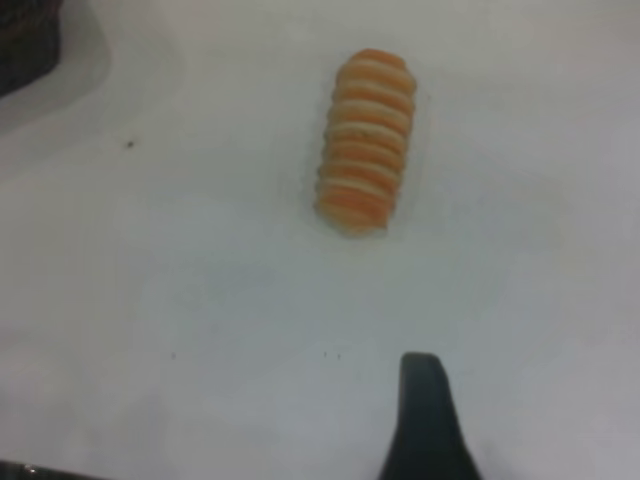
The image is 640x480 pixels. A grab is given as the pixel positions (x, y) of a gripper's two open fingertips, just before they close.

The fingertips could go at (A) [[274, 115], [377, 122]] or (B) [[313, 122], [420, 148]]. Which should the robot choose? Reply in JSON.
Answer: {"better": "B", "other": "finger_hits_object"}

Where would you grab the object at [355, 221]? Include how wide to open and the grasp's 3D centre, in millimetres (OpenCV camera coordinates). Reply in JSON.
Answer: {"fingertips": [[310, 137], [420, 155]], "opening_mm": 85, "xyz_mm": [39, -76, 469]}

